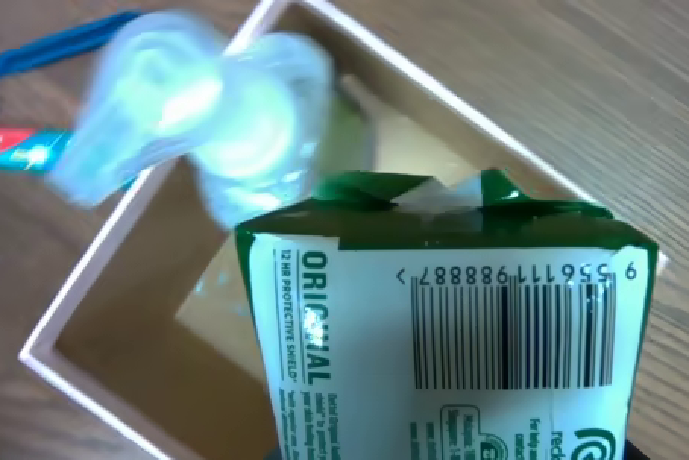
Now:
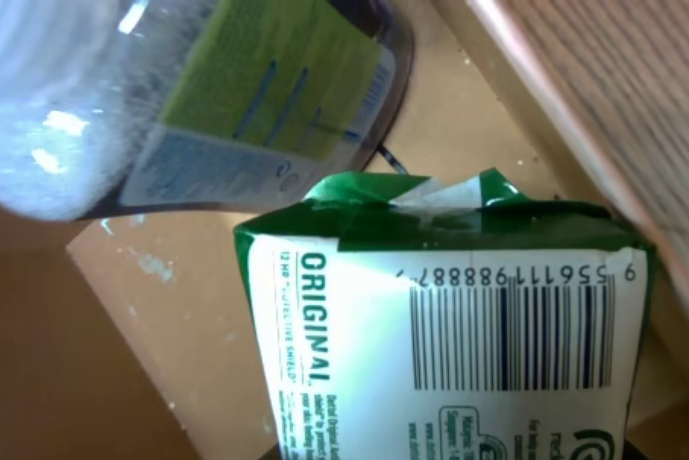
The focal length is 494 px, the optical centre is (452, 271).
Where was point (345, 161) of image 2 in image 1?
hidden
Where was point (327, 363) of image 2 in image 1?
moved
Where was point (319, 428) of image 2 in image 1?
moved
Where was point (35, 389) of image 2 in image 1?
[213, 391]
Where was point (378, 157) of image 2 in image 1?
hidden
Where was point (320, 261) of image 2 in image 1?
moved
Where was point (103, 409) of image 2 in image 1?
[249, 399]
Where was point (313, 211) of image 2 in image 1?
on the gripper
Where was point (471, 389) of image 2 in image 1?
moved
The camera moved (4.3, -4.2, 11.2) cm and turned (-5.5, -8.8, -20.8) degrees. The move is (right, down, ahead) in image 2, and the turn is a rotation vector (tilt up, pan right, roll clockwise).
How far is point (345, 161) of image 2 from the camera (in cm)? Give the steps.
In image 1: hidden, so can't triangulate
Depth by eye ≈ 15.7 cm
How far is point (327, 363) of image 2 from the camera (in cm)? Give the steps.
In image 1: it moved, so can't triangulate
Depth by eye ≈ 6.3 cm
